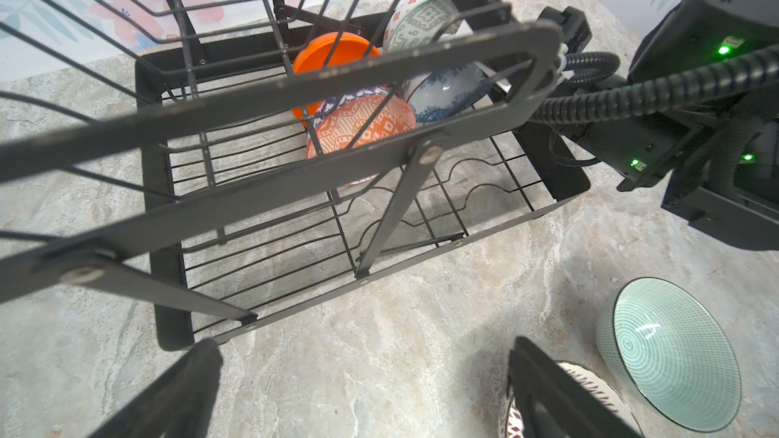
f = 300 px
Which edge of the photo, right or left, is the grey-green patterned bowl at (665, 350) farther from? left
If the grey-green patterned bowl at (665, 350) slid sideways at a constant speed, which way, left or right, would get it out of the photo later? left
